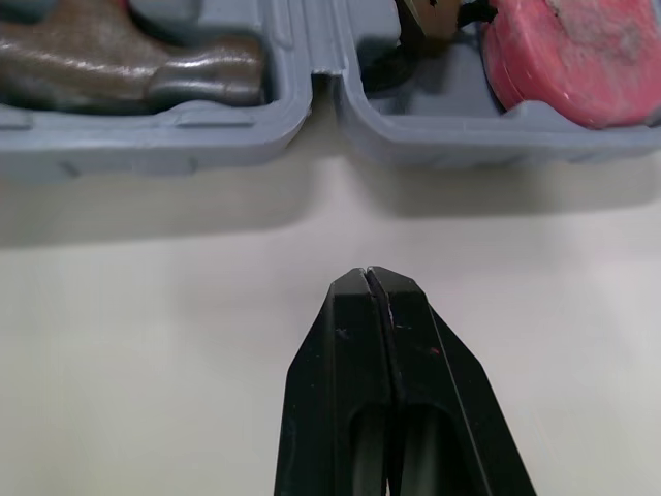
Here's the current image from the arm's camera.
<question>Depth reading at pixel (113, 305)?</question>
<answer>About 9 centimeters.</answer>
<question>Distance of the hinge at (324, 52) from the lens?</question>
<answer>About 10 centimeters.</answer>
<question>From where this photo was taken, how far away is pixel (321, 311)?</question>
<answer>About 8 centimeters.</answer>
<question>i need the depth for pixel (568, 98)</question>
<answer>About 11 centimeters.</answer>
